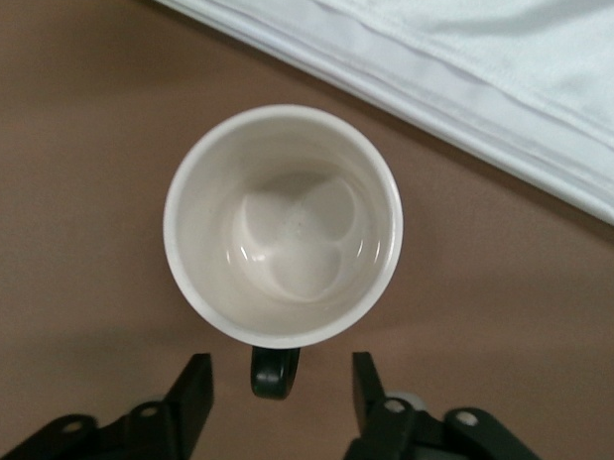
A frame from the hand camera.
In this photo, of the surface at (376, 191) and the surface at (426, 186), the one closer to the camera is the surface at (376, 191).
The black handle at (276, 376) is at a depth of 0.215 metres.
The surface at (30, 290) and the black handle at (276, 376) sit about 0.190 metres from each other.
